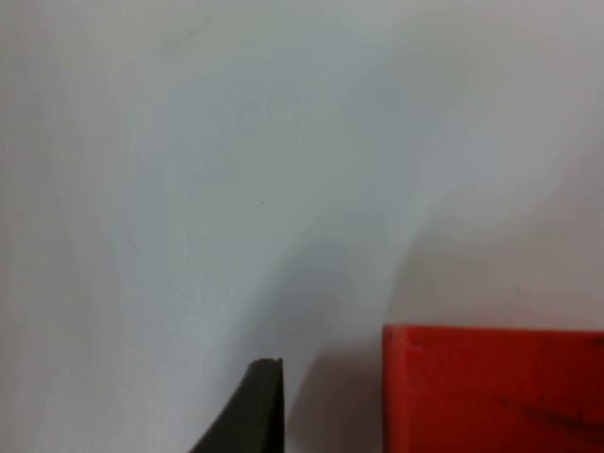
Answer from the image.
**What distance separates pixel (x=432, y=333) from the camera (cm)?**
8.5 centimeters.

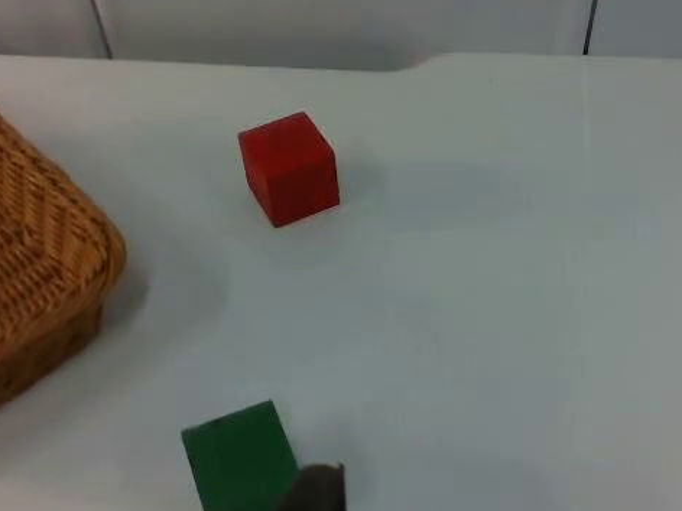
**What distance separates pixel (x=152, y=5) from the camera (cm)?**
72.5 centimeters.

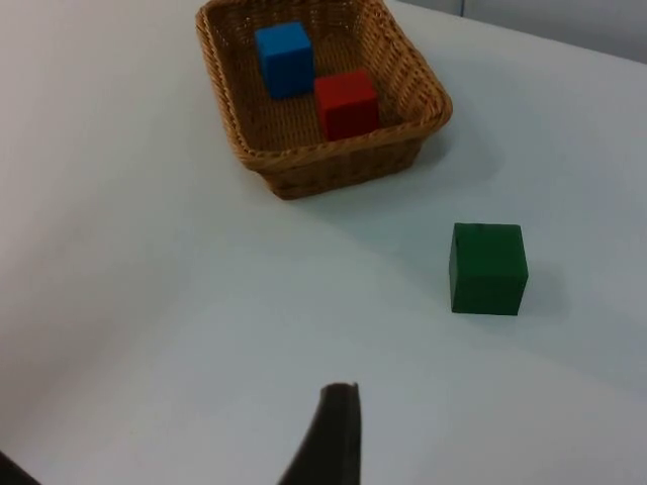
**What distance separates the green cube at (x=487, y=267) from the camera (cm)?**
43.5 centimeters.

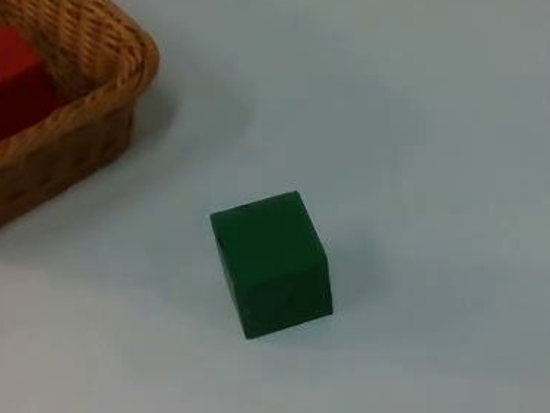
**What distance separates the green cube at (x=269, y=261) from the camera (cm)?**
43.5 centimeters.

